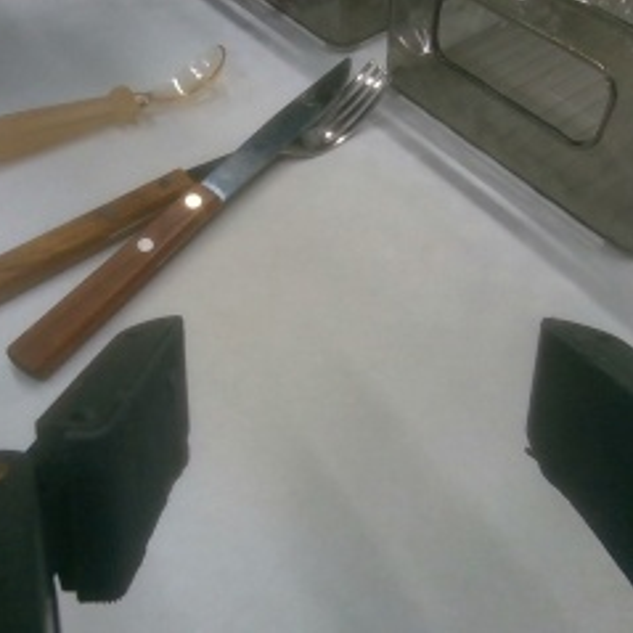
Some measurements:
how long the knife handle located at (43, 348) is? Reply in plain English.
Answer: It's about 0.097 meters long.
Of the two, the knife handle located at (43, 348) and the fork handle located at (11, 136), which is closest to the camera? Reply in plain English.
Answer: The knife handle is nearer.
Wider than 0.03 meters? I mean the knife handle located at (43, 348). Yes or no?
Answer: no
